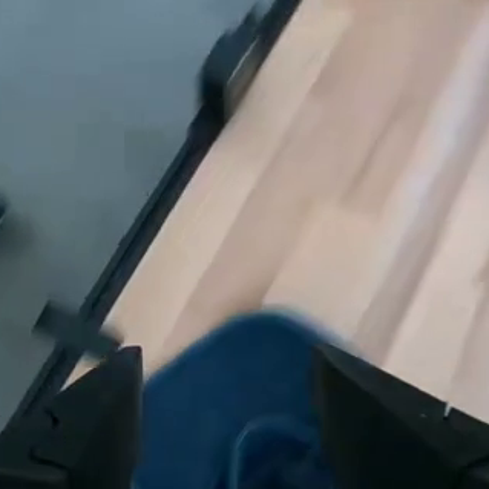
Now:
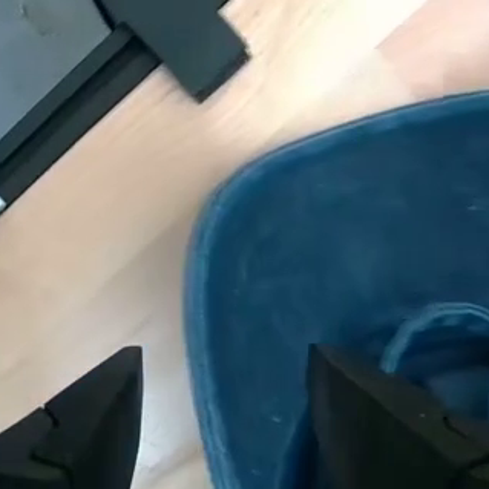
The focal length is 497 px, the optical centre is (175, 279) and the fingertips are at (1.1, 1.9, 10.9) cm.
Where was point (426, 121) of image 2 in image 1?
[225, 334]
